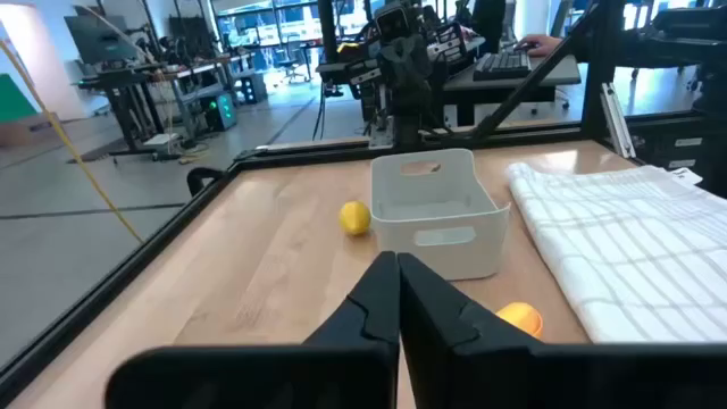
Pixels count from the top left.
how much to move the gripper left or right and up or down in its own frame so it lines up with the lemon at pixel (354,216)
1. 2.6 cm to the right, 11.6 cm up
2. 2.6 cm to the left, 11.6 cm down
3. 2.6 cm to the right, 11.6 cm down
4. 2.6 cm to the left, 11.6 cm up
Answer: 2. 2.6 cm to the left, 11.6 cm down
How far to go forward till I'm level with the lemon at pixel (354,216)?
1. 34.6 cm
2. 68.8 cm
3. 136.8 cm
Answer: 1. 34.6 cm
